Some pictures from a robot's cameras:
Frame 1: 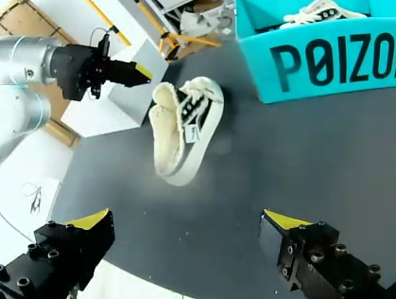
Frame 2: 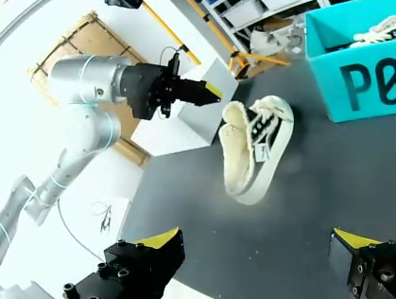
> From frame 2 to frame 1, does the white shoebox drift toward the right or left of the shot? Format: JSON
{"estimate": "left"}
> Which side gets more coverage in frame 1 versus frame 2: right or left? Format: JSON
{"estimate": "right"}
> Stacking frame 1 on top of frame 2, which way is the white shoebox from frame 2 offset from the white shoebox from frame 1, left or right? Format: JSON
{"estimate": "right"}
